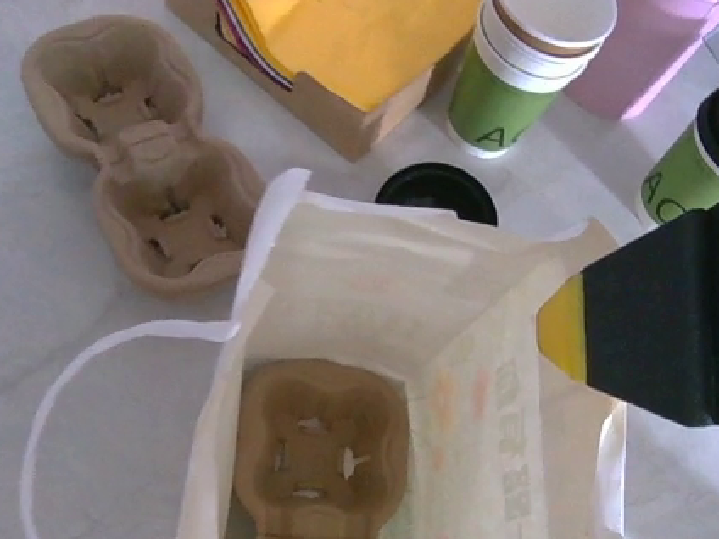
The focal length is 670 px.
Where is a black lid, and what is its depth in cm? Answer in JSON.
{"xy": [433, 185], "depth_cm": 48.9}
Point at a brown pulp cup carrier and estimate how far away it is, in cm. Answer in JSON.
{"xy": [112, 85], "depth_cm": 48.5}
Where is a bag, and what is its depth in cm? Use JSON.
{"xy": [519, 475], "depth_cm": 28.4}
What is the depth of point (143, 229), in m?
0.453
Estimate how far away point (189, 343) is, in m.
0.454
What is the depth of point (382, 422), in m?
0.420
